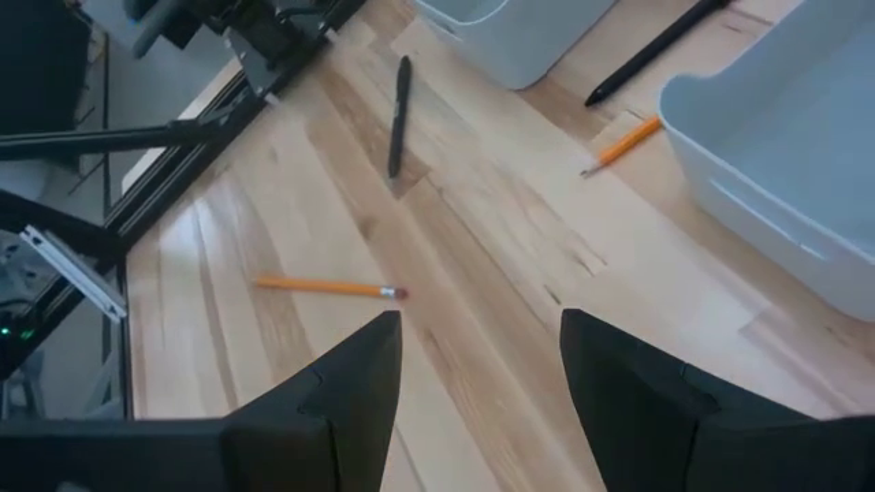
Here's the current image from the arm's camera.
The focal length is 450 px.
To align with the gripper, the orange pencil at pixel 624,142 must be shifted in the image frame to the left.
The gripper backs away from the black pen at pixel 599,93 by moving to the left.
